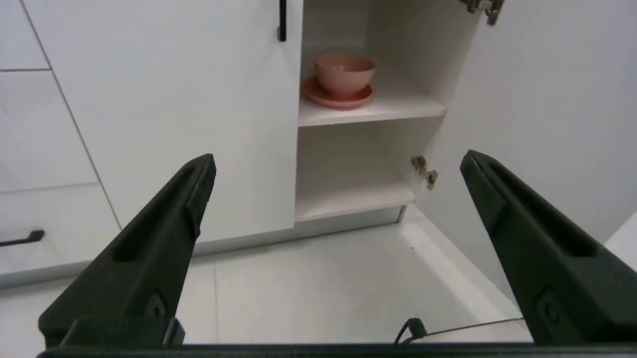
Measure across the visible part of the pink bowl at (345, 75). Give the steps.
Real size ≈ 12.2 cm
Endpoints: (317, 75), (372, 75)
Size in pixels = 372 - 317 = 55 px
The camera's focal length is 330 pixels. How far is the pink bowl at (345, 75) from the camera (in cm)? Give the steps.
Depth = focal length · real size / size in pixels = 330 · 12.2 / 55 = 73.2 cm
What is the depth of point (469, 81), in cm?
67.8
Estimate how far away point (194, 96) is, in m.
0.546
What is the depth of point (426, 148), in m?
0.841
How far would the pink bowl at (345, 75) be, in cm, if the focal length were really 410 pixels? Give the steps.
Depth = focal length · real size / size in pixels = 410 · 12.2 / 55 = 90.9 cm
